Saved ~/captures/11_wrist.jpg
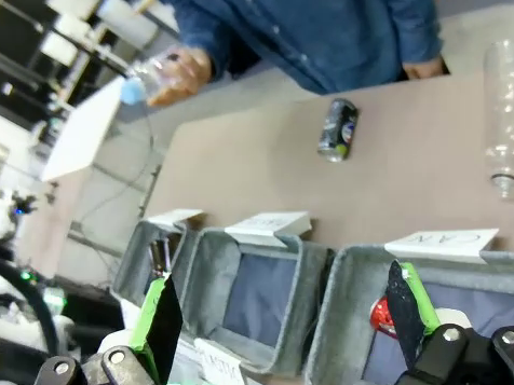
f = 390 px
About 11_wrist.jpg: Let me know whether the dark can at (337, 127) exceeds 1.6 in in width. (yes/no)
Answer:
Yes.
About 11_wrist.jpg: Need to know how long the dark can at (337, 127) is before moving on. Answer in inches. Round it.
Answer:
5 in.
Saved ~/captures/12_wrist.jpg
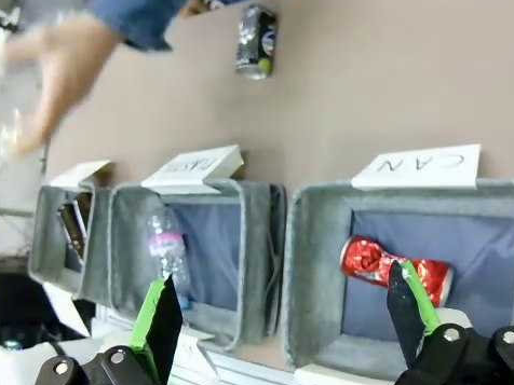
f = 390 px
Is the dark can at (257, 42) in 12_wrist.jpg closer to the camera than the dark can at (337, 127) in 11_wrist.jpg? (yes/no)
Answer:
Yes.
